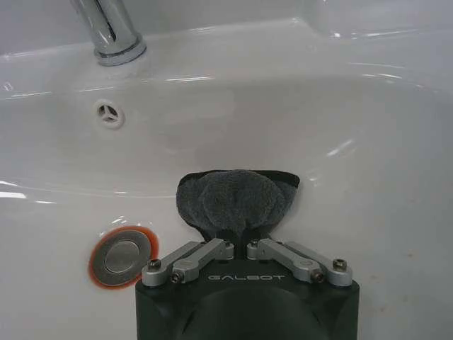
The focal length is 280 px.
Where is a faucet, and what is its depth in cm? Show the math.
Pixel: (107, 28)
Edges: (90, 35), (129, 18)
Apparent size = sqrt((129 - 90)**2 + (35 - 18)**2) = 43 px
True size ~ 3.8 cm
Depth = focal length * true size / apparent size = 280 * 3.8 / 43 = 24.7 cm
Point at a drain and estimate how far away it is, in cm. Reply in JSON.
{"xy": [122, 256], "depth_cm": 26.4}
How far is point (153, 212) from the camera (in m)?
0.280
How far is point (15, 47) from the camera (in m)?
0.306
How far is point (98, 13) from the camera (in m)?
0.231
